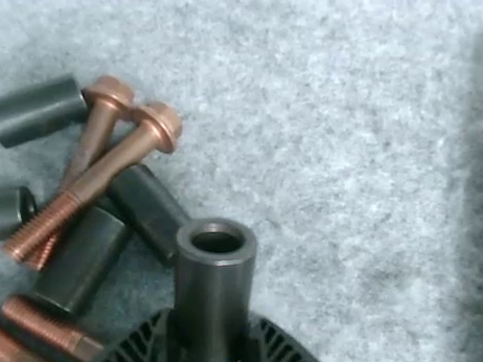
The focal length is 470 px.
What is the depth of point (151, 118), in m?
0.163
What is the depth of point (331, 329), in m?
0.159
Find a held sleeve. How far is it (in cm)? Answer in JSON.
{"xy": [213, 289], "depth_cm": 10.7}
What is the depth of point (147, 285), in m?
0.161
